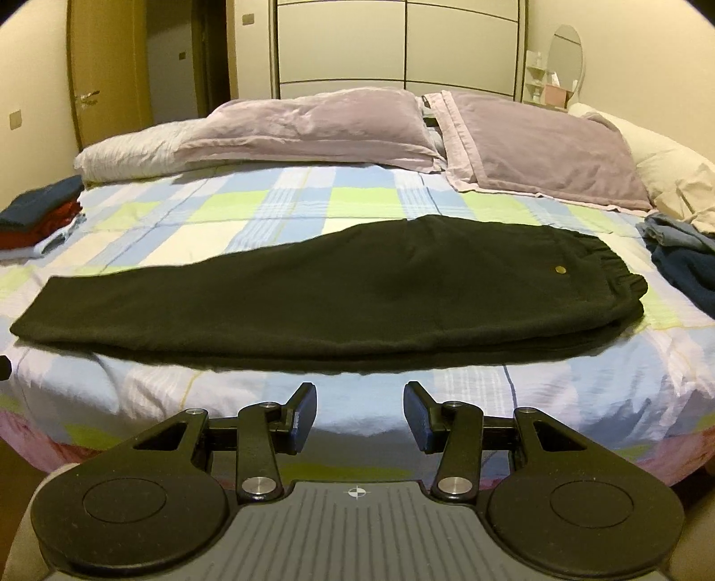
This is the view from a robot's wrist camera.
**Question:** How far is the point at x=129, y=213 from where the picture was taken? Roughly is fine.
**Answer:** Roughly 66 cm

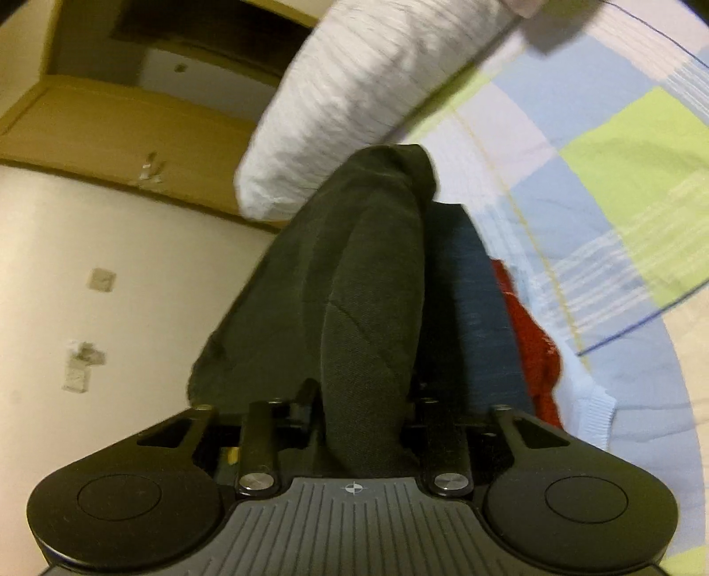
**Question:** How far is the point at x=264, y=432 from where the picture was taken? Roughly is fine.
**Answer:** Roughly 8 cm

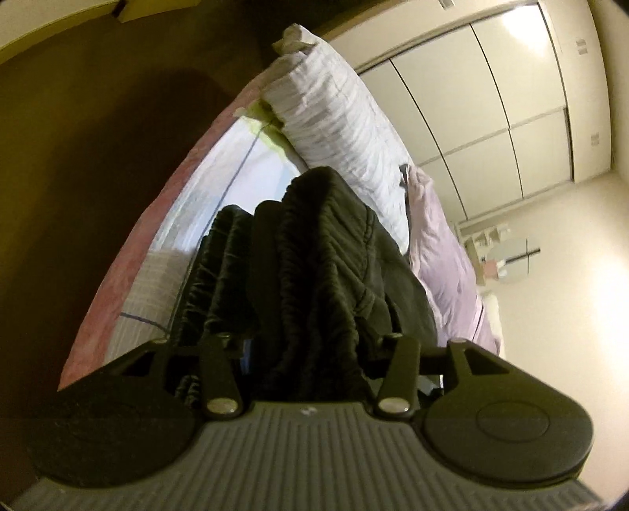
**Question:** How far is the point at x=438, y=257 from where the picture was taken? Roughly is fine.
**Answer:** Roughly 70 cm

